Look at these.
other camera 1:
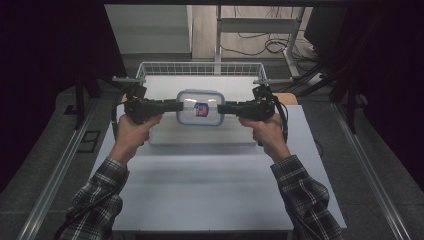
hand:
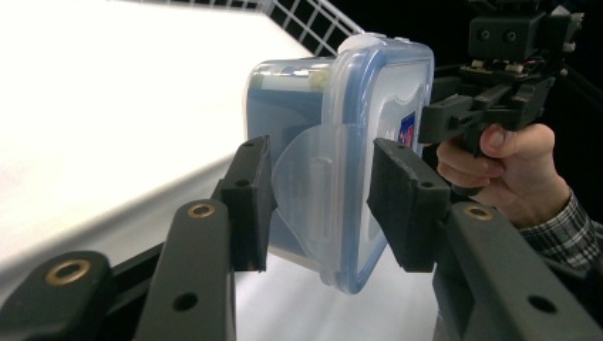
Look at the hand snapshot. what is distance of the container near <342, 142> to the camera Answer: 0.112 meters
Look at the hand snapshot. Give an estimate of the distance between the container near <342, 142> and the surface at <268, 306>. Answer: 0.290 meters
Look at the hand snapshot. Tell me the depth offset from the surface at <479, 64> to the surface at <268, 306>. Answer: 0.093 meters
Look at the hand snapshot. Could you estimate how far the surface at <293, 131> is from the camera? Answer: 0.131 meters
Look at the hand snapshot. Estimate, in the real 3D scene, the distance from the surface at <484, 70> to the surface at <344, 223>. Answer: 0.203 meters
